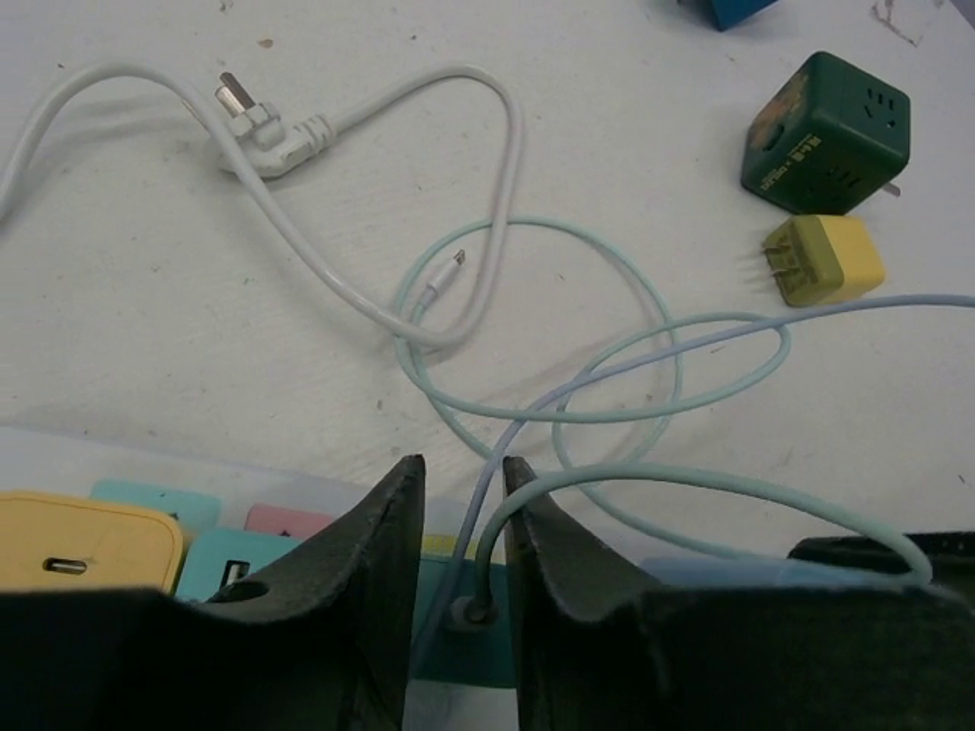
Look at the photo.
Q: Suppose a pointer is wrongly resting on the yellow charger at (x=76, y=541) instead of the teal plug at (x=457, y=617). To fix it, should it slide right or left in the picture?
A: right
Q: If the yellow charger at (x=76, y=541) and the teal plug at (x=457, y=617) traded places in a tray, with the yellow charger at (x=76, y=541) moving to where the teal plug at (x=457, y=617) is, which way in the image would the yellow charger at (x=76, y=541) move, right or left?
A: right
